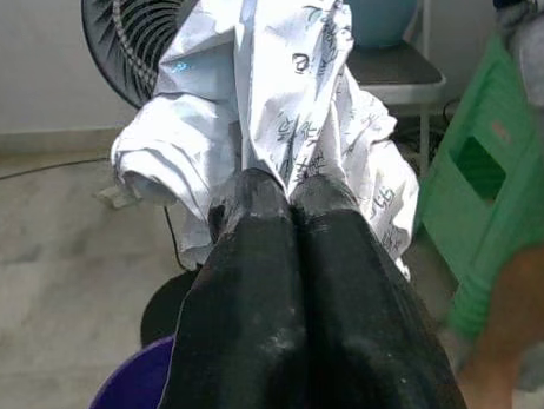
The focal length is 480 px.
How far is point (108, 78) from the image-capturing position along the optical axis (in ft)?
1.716

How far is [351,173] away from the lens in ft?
0.435

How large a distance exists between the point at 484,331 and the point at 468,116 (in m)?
0.393

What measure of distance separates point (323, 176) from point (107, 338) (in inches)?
37.47

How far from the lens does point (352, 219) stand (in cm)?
7.3

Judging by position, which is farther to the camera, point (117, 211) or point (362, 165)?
point (117, 211)

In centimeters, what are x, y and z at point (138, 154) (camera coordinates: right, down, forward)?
(-3.2, -1.2, 11.3)

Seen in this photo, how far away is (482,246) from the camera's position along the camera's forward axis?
35.17 inches

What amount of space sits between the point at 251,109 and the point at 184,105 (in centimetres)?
2.7

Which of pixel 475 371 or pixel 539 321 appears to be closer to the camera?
pixel 539 321

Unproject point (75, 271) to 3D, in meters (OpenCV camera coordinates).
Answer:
(-0.442, 0.151, 1.067)

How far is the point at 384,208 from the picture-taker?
136 millimetres

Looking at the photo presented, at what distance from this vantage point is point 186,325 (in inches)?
2.43

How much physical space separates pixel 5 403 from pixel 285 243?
986 millimetres

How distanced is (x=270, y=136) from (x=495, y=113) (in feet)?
2.828

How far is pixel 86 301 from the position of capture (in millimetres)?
1011

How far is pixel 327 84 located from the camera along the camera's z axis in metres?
0.111

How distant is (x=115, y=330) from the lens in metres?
0.961

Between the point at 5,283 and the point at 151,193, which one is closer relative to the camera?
the point at 151,193

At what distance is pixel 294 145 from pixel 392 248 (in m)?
0.050

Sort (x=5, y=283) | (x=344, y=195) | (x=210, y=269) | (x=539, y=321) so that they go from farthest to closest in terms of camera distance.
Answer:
(x=5, y=283), (x=539, y=321), (x=344, y=195), (x=210, y=269)

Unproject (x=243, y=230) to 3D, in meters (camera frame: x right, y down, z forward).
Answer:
(-0.004, 0.004, 0.068)

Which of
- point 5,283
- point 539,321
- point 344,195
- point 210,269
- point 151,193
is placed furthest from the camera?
point 5,283
